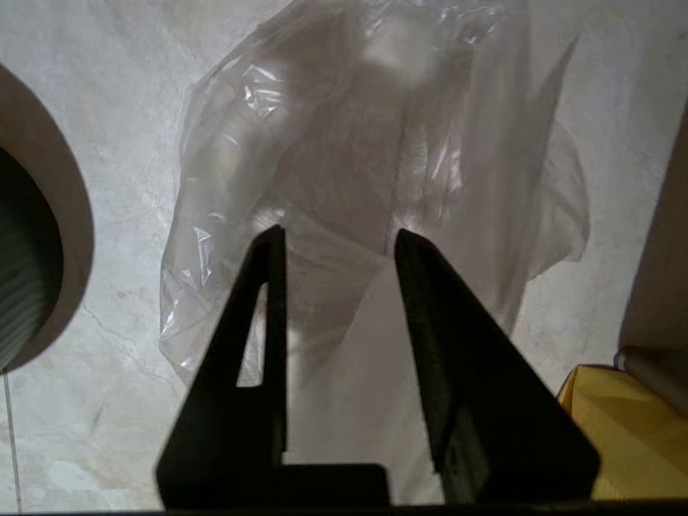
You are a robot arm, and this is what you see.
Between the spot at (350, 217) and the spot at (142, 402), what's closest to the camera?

the spot at (350, 217)

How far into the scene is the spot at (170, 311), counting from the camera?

approx. 0.373 metres

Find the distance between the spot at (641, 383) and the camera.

approx. 0.396 metres

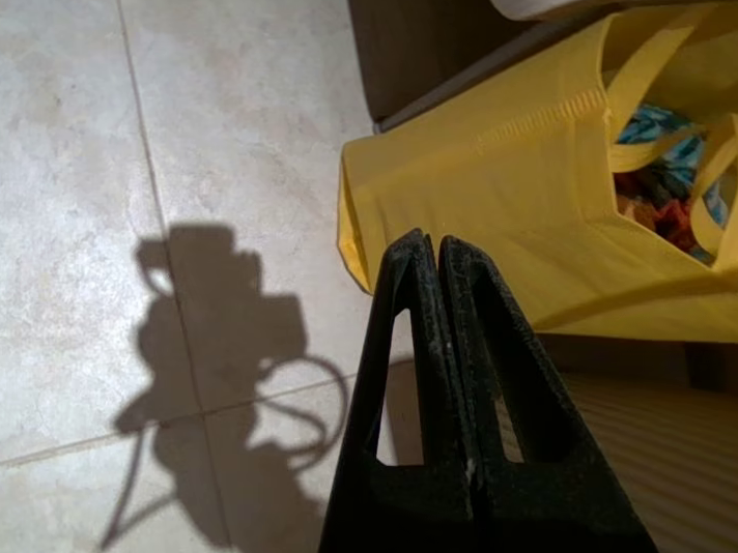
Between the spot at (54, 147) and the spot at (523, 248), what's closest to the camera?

the spot at (523, 248)

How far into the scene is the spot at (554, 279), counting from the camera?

approx. 0.427 metres

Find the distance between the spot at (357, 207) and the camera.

approx. 0.616 metres

